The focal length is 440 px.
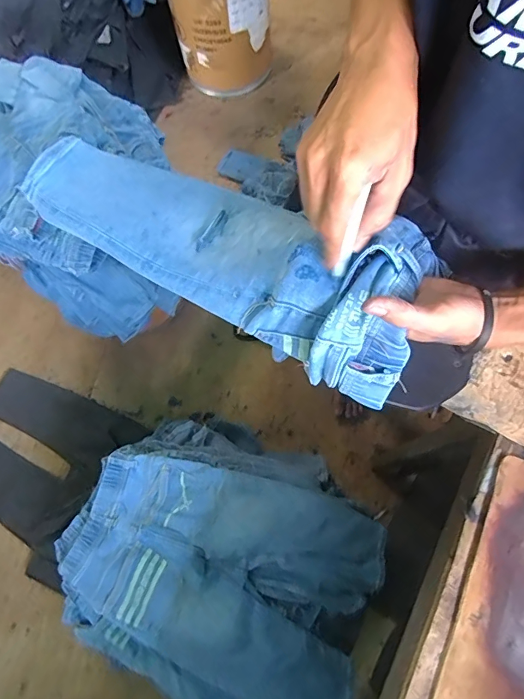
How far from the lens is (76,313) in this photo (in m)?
1.07

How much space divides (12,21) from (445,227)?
1329 millimetres

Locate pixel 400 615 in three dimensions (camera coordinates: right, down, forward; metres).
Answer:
(0.341, 0.654, 1.072)

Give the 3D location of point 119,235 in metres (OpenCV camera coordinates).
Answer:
(-0.170, -0.136, 0.519)

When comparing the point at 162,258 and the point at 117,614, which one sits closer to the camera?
the point at 162,258

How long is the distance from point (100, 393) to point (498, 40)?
1309 mm

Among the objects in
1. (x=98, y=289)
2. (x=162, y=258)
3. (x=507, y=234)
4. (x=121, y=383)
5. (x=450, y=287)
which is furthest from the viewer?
(x=121, y=383)

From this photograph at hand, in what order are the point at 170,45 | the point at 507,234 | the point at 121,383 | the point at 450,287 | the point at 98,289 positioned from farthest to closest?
the point at 170,45
the point at 121,383
the point at 98,289
the point at 450,287
the point at 507,234

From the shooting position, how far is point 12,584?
3.892 feet

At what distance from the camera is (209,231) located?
1.677 feet

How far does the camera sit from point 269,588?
78.7cm

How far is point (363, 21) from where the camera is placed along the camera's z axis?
0.31m

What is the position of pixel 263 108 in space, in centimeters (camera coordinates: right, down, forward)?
(0.5, -88.0, 158.9)

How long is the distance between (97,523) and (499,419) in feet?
2.39

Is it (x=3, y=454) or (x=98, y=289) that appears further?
(x=3, y=454)

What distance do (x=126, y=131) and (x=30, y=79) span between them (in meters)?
0.20

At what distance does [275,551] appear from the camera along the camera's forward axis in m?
0.79

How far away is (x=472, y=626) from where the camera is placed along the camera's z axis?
0.41 m

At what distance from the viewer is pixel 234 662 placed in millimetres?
734

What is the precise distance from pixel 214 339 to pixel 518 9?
1.20m

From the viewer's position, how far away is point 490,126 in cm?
28.7

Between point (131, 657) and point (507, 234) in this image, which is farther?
point (131, 657)

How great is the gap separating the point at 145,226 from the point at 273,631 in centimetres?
69.7
